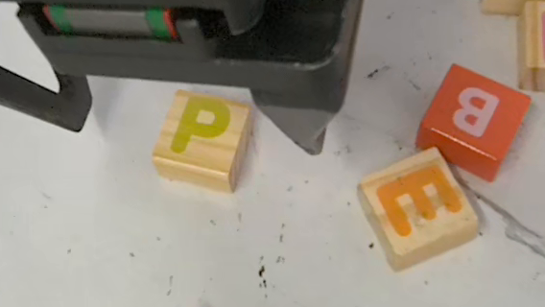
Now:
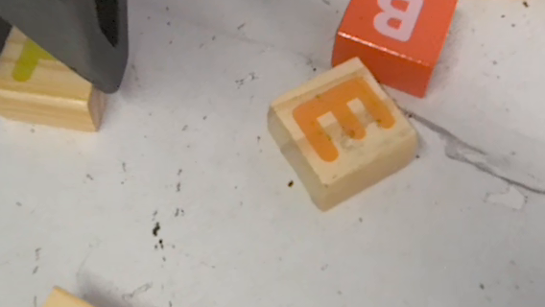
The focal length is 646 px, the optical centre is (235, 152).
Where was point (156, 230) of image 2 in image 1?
[261, 272]
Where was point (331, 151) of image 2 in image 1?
[405, 227]
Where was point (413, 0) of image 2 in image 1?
[489, 99]
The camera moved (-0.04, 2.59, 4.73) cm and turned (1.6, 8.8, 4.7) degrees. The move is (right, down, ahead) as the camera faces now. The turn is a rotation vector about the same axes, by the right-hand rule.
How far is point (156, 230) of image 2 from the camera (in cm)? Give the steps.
Same point in image 1: (261, 272)
Lens distortion: small, but non-square pixels can throw off triangulation
Depth by eye ≈ 17.5 cm
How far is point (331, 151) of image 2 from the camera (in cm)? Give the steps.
Same point in image 1: (405, 227)
Lens distortion: small, but non-square pixels can throw off triangulation
Depth by eye ≈ 17.0 cm
